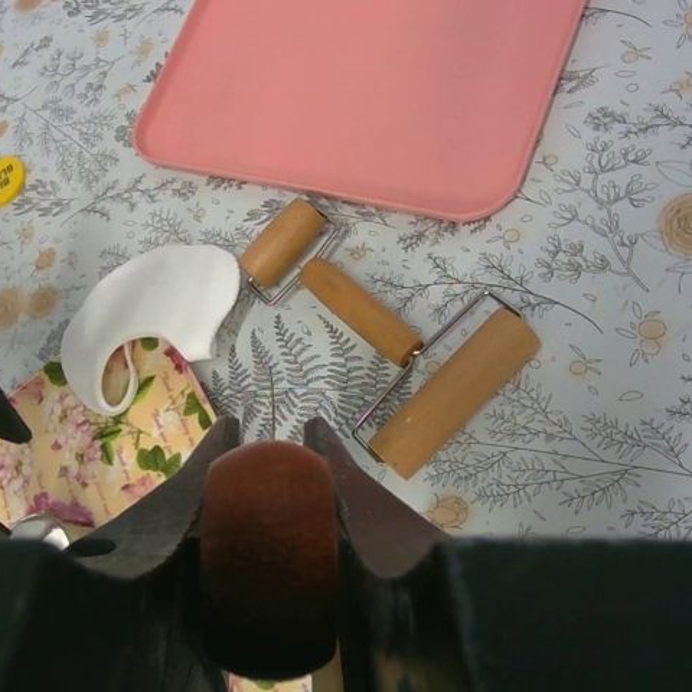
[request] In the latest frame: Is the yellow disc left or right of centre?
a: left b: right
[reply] a
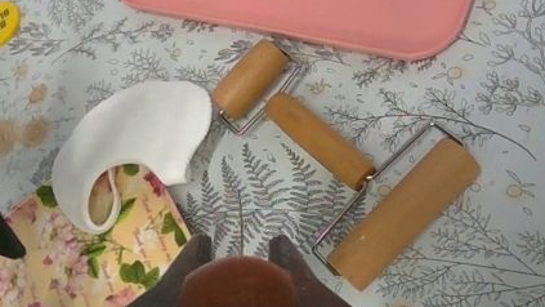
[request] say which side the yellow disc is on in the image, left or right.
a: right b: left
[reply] b
